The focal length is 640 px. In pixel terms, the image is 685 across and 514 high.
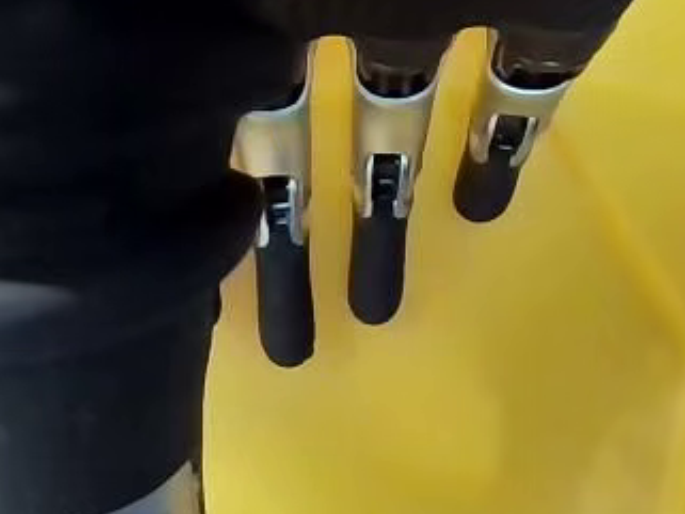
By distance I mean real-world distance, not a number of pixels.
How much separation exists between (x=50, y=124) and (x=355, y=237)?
0.096 meters

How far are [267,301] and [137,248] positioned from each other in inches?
3.22

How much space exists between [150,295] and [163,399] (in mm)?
13

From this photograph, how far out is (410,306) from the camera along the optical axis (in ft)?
0.523

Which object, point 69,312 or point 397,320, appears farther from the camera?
point 397,320

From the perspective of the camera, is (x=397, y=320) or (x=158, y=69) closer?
(x=158, y=69)

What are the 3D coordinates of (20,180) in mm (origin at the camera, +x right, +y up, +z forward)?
(-25, 6, 49)

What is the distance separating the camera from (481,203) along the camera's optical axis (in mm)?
143

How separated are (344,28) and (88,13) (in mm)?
33

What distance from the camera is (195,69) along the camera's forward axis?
0.053 meters

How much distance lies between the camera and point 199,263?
0.060m

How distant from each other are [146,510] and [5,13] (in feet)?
0.162

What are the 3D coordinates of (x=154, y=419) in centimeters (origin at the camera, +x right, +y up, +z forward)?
(-1.9, -1.6, 6.3)

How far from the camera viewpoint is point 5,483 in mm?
59

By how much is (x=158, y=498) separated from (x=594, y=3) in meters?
0.075

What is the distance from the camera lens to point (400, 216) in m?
0.137

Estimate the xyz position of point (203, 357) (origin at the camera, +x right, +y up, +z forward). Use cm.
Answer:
(-1.5, -1.1, 6.9)

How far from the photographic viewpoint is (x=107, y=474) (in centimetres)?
6.2

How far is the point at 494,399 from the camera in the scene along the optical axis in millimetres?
173

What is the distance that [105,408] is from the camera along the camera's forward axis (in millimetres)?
59

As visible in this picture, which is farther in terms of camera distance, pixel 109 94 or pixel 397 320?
pixel 397 320
